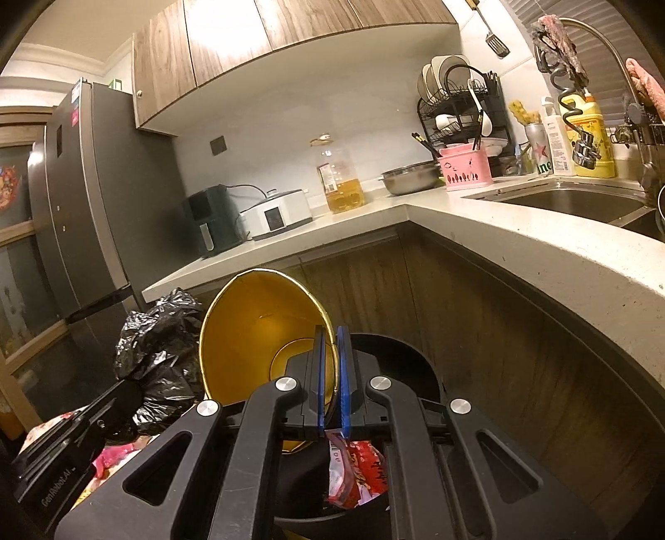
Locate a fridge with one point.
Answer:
[83, 216]

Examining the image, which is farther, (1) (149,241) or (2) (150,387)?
(1) (149,241)

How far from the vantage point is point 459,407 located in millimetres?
61

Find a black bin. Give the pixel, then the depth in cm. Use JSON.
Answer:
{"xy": [399, 353], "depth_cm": 24.2}

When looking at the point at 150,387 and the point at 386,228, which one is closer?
the point at 150,387

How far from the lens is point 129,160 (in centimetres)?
78.5

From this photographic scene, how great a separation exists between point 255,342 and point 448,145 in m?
1.091

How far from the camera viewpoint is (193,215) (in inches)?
40.55

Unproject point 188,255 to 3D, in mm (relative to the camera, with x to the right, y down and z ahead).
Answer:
(-720, -82, 1161)

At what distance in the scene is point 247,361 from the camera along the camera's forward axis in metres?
0.120

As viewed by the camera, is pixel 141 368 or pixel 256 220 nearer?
pixel 141 368

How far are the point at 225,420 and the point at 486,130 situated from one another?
0.997 metres

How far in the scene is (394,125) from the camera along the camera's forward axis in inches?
43.57

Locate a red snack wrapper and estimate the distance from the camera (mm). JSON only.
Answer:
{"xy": [358, 470], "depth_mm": 286}

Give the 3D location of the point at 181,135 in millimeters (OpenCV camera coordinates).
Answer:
(-858, -782, 1139)

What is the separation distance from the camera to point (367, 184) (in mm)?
1193

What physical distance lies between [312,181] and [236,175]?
0.405 meters

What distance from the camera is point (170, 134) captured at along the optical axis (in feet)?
3.514

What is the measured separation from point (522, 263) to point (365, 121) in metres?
1.172

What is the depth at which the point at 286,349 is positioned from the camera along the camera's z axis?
0.130 meters
